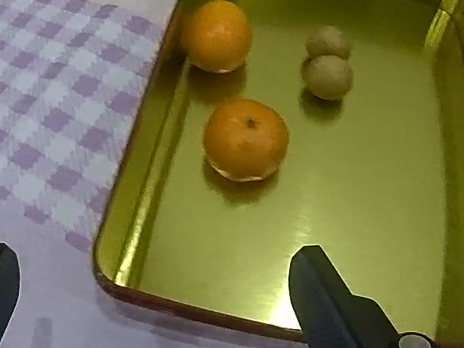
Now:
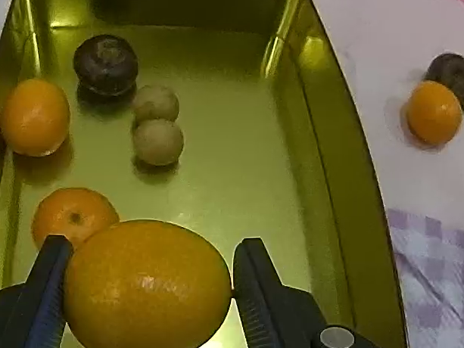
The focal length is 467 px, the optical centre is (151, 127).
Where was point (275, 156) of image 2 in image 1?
[431, 112]
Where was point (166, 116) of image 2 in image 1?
[339, 54]
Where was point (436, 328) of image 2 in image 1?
out of view
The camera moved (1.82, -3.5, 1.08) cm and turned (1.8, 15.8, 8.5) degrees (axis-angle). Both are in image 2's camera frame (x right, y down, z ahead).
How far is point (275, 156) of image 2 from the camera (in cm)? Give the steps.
Same point in image 1: (431, 112)
Lens distortion: too large to triangulate
Depth by eye ≈ 25.3 cm
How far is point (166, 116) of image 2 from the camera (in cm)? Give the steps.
Same point in image 1: (339, 54)
Lens distortion: too large to triangulate
Depth by eye ≈ 24.4 cm
